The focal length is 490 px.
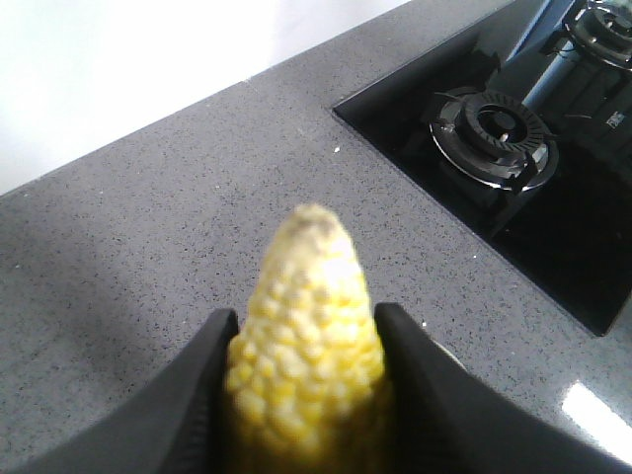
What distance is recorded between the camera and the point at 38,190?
0.480 meters

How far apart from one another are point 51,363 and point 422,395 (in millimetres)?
395

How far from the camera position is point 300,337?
0.094m

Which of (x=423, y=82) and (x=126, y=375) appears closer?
(x=126, y=375)

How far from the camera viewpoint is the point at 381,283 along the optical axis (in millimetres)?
497

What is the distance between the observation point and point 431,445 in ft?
0.257

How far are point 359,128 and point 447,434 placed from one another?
1.839 ft

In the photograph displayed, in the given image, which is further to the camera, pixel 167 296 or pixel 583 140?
pixel 583 140

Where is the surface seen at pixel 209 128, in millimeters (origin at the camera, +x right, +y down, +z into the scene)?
(-111, -102, 567)

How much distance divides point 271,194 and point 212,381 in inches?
17.45

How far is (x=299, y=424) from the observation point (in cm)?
9.0

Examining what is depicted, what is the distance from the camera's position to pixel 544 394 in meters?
0.463

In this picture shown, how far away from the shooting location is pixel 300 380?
0.301 feet

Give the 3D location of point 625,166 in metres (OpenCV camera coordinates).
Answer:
(0.438, -0.068, 0.669)

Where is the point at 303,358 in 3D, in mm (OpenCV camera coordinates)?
(0, 27, 93)

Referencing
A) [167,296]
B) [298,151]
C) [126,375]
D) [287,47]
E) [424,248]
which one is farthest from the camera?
[287,47]

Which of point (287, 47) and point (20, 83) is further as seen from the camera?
point (287, 47)

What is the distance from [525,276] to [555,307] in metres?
0.042

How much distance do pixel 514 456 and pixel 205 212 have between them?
18.07 inches

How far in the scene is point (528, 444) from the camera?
6.7cm

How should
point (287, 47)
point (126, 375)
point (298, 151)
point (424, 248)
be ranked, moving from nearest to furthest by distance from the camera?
point (126, 375) < point (424, 248) < point (298, 151) < point (287, 47)

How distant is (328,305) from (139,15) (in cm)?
43.7

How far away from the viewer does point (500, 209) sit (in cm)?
58.0
